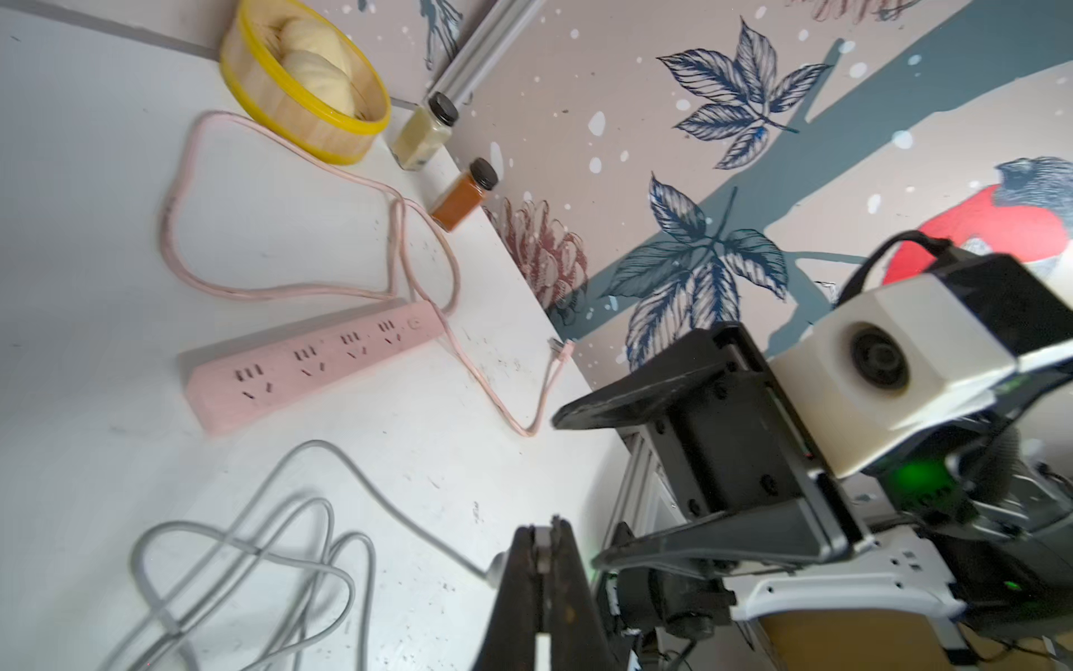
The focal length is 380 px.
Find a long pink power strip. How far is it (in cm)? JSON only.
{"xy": [313, 365], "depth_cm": 30.6}
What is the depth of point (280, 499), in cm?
27.4
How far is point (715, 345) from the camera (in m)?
0.170
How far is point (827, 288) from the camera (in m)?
0.576
